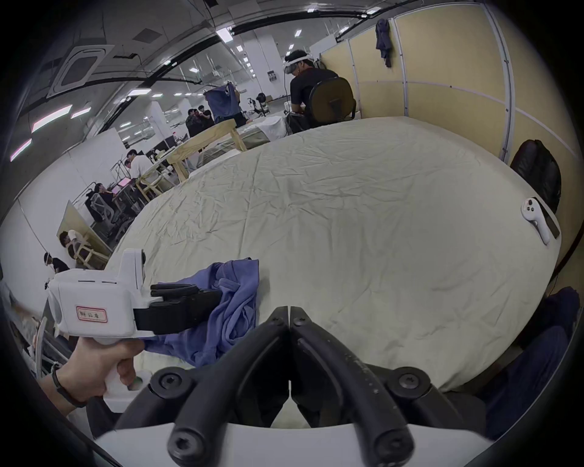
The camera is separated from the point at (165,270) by 38.7 cm.
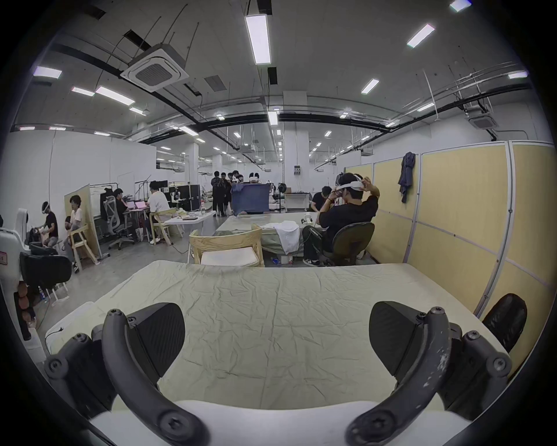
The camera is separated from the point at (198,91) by 480.7 cm.
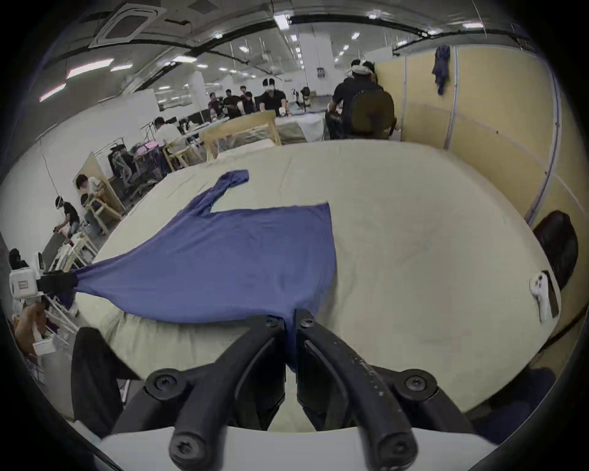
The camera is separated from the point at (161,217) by 58.8 cm.
